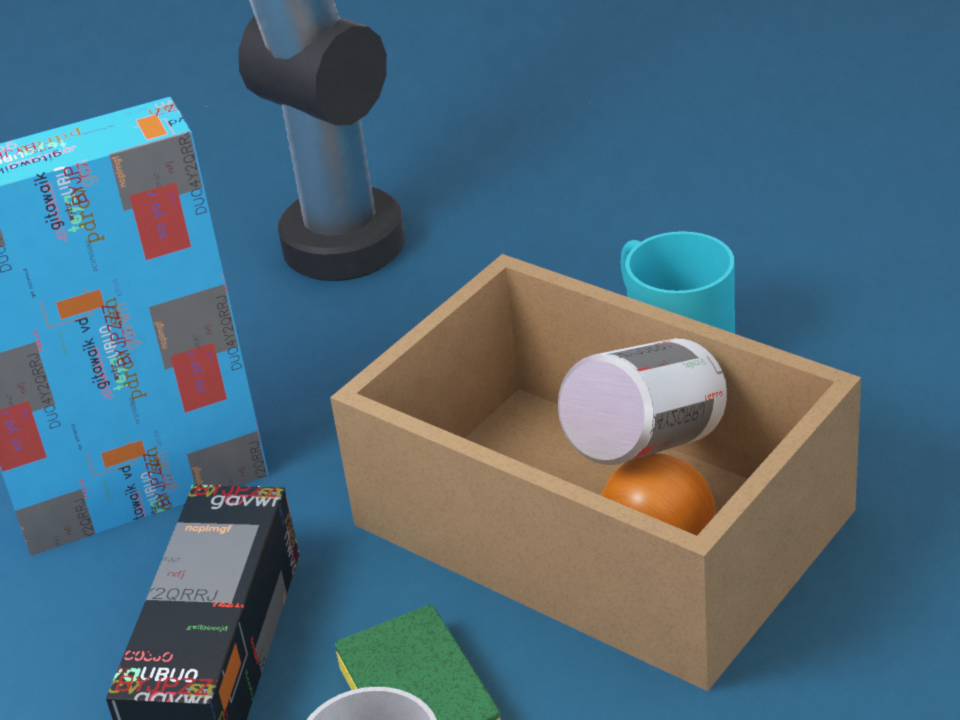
**Question:** Note to self: check how much farther the point at (959, 316) is from the camera than the can located at (641, 400).
A: 0.9 ft
B: 0.5 ft
C: 0.3 ft
**Answer:** A

**Question:** Could you estimate how far the box located at (114, 329) is from the camera?
A: 2.5 ft
B: 4.0 ft
**Answer:** B

**Question:** The point at (38, 258) is how far from the camera?
A: 12.0 ft
B: 6.8 ft
C: 3.8 ft
**Answer:** C

**Question:** The point at (335, 700) — depth?
A: 6.9 ft
B: 1.6 ft
C: 3.3 ft
**Answer:** C

**Question:** How far off is the point at (233, 455) from whoever took this picture?
A: 4.3 ft
B: 2.3 ft
**Answer:** A

**Question:** Of the two, the point at (655, 276) and the point at (14, 284), which is closest to the camera?
A: the point at (14, 284)
B: the point at (655, 276)
**Answer:** A

